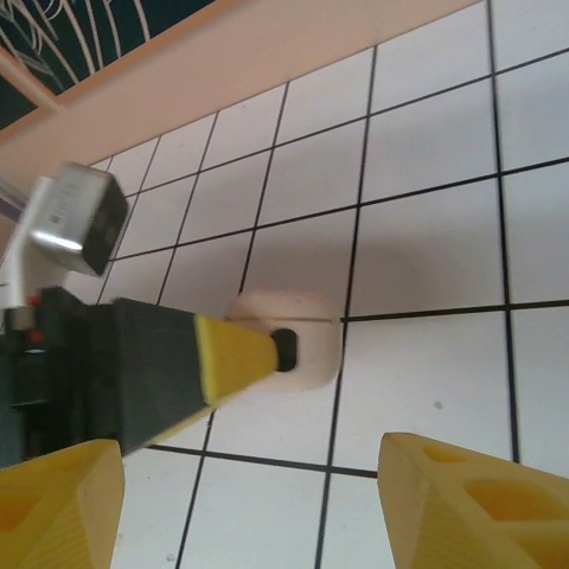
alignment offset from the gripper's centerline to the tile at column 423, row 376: right 108 millimeters / down 98 millimeters
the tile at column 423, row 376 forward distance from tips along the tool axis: 158 millimeters
